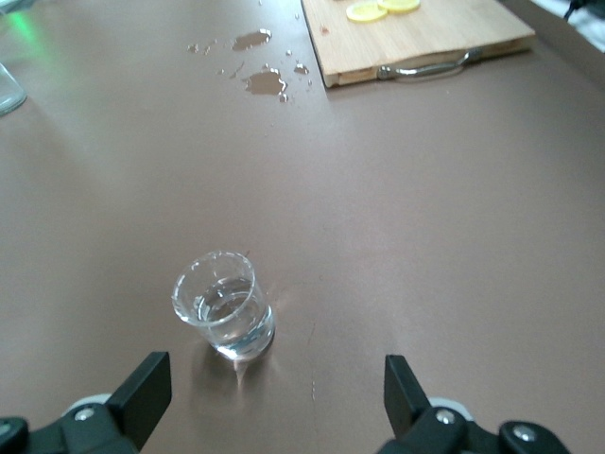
[INFO] the metal handle at (x=385, y=71) gripper-relative location: Right 10.4 cm, up 20.8 cm, forward 27.3 cm
